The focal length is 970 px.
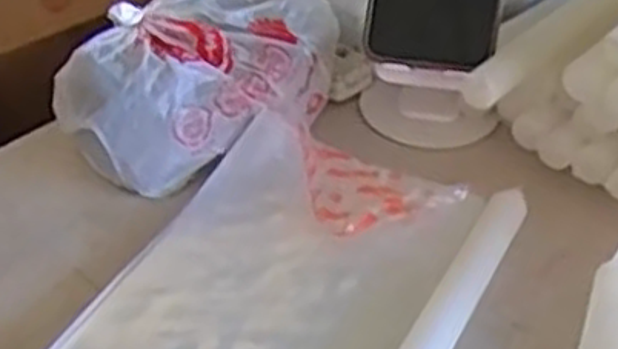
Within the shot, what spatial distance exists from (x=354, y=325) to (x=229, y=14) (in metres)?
0.240

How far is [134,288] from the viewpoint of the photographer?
1.733ft

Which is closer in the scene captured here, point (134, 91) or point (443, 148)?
point (134, 91)

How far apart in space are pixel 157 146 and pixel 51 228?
8.2cm

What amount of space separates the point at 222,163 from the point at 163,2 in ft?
0.423

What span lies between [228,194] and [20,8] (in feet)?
3.588

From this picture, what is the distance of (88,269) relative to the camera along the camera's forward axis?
1.795 feet

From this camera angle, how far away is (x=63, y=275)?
0.542 m

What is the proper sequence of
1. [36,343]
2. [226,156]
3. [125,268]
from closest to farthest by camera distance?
[36,343] → [125,268] → [226,156]

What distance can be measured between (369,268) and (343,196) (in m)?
0.069

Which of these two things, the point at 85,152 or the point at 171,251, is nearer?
the point at 171,251

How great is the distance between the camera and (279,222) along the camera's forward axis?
56.4 cm

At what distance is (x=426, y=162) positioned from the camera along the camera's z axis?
647 millimetres

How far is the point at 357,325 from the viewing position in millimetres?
501

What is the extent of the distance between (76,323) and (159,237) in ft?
0.262

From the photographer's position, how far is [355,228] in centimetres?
56.0

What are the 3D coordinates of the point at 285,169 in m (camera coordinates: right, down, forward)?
(-0.015, -0.003, 0.590)

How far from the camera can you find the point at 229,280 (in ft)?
1.742

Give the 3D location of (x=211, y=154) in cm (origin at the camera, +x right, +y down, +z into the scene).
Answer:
(-6.2, -1.3, 60.9)

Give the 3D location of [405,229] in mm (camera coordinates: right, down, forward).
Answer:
(54, 32, 558)

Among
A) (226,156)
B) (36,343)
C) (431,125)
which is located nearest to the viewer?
(36,343)

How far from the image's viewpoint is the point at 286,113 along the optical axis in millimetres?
628
